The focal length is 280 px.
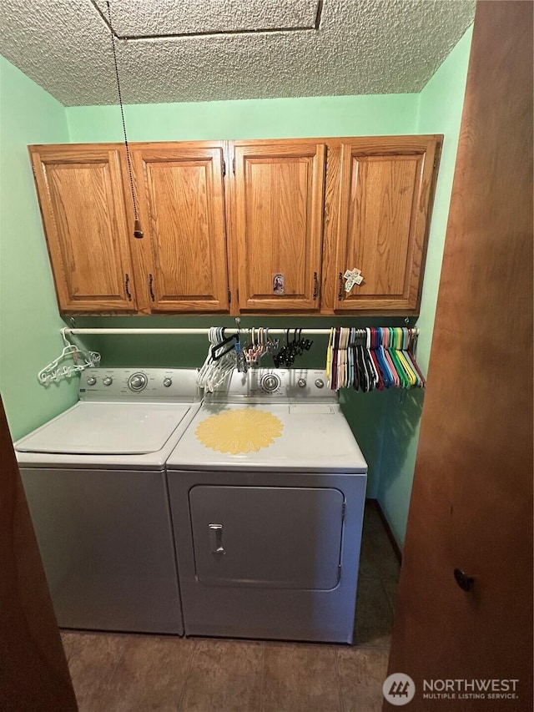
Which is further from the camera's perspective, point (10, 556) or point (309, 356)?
point (309, 356)

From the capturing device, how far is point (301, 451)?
4.12ft

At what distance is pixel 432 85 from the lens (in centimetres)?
143

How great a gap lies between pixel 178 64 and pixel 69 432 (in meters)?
1.85

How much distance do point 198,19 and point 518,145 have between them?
1.36m

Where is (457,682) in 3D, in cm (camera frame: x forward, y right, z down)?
(63, 42, 72)

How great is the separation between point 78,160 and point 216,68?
81cm

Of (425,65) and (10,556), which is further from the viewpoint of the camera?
(425,65)

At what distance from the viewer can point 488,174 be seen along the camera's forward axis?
538 millimetres

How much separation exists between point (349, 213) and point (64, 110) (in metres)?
1.78

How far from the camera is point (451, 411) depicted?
65cm

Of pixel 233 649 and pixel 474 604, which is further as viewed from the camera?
pixel 233 649

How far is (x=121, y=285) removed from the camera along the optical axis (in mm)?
1561

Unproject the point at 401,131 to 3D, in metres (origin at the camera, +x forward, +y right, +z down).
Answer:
(1.62, 0.77, -1.28)

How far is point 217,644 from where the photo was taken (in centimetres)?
140

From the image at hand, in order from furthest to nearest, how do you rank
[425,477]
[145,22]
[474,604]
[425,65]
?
[425,65]
[145,22]
[425,477]
[474,604]

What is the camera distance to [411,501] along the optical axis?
86cm

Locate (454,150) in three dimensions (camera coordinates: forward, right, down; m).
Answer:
(1.22, 0.81, -0.88)

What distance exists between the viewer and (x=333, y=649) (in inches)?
54.1

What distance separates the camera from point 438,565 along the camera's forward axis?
0.70m

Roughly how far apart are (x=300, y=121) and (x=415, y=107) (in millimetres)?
635

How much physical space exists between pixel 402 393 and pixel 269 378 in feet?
2.86

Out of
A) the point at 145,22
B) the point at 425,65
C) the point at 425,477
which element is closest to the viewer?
the point at 425,477
